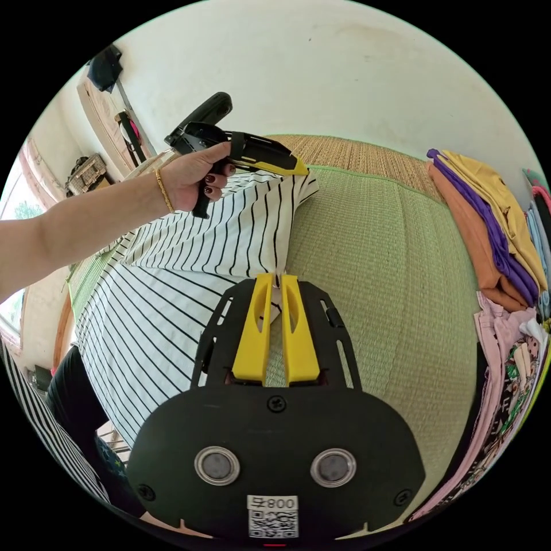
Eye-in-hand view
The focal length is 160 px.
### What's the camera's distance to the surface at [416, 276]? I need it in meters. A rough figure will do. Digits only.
0.17

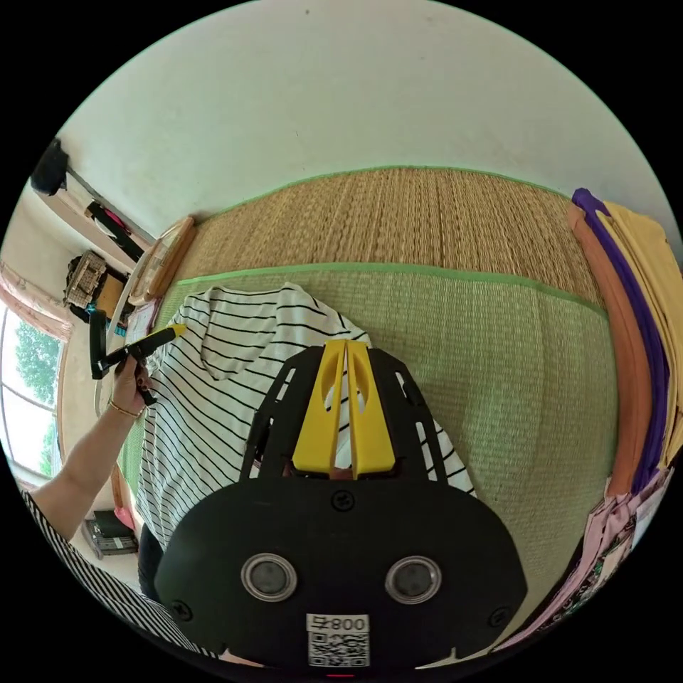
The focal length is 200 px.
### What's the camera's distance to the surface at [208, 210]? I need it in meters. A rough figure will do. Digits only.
0.47

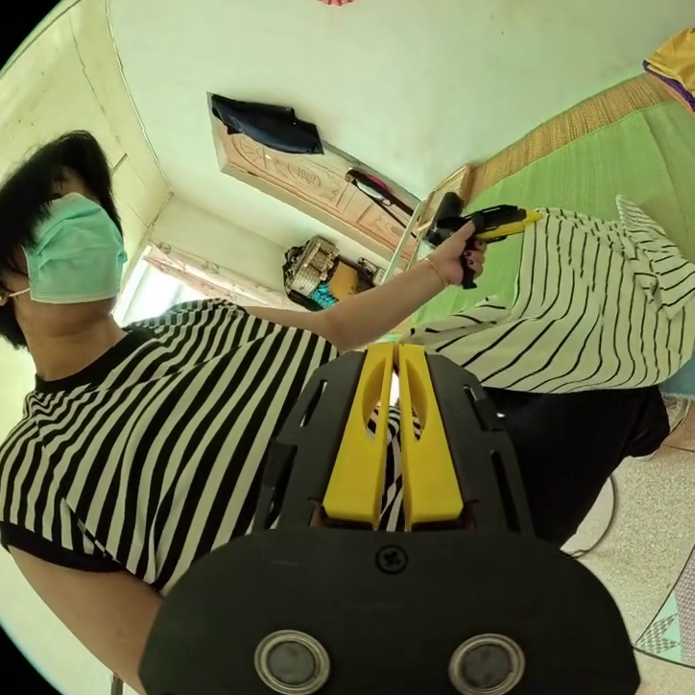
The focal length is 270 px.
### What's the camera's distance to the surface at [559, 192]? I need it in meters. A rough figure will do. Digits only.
0.52

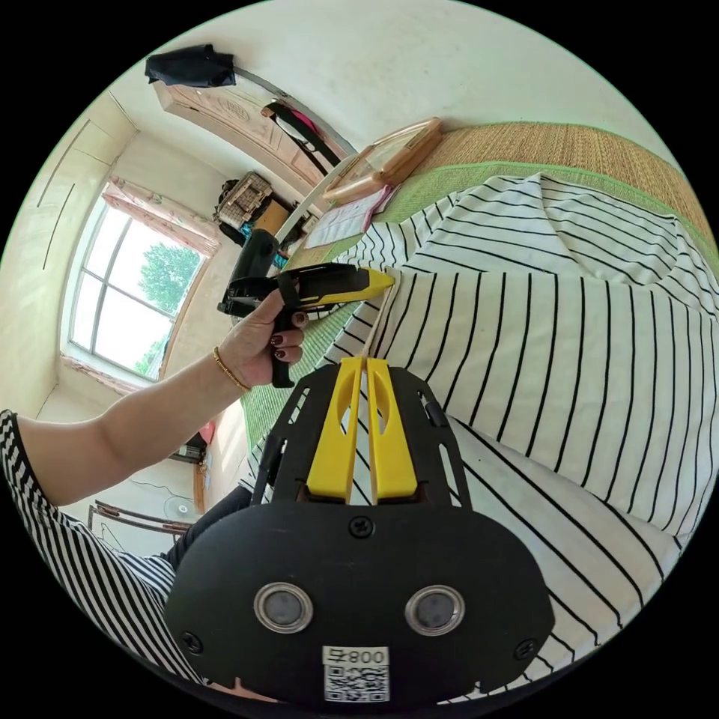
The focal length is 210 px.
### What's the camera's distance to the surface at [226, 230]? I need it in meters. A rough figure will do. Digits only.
1.81

